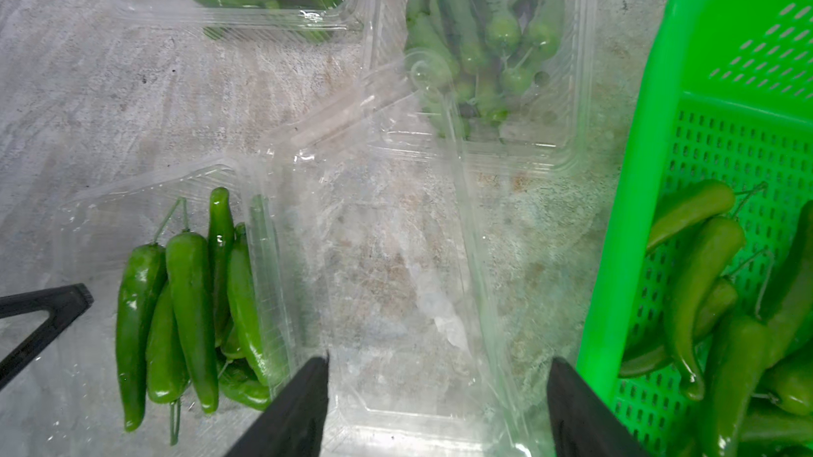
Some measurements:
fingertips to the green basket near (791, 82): 26.4 cm
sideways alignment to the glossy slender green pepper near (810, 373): 20.0 cm right
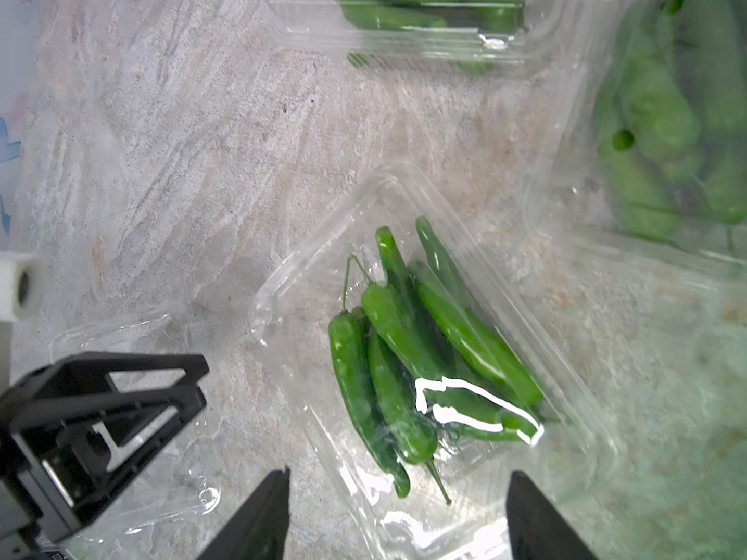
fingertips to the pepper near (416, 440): 10.4 cm
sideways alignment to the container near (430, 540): 1.4 cm right
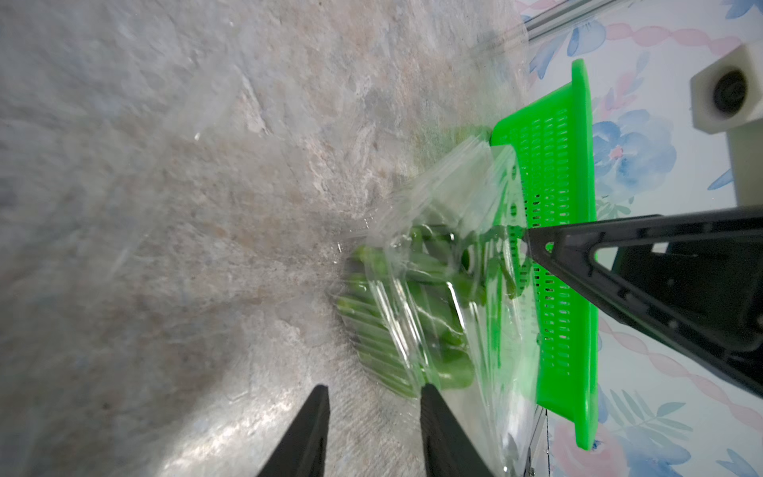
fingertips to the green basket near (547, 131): 29.9 cm
